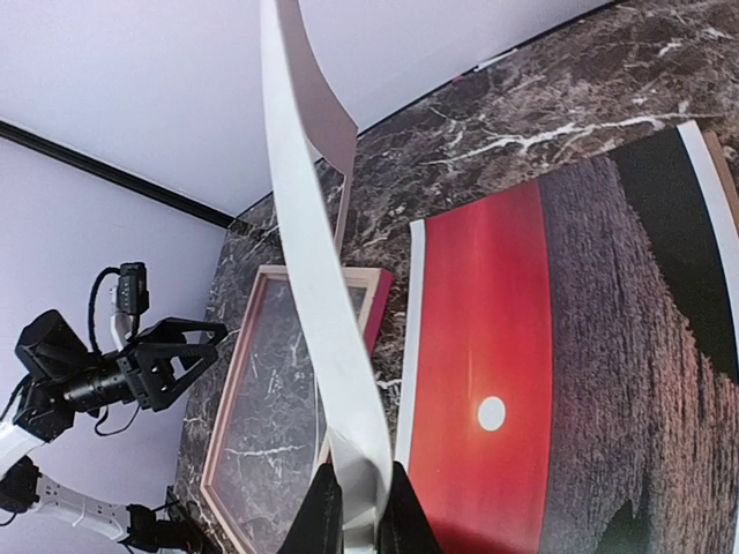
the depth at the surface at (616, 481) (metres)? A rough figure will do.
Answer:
0.19 m.
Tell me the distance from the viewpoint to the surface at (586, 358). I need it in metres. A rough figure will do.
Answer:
0.24 m.
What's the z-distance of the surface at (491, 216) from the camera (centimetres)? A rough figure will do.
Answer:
34 cm.
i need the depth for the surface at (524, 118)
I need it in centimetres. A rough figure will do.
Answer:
35 cm.
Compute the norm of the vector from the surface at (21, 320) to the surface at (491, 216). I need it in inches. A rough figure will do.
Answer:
38 in.
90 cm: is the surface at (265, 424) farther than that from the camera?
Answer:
Nope.
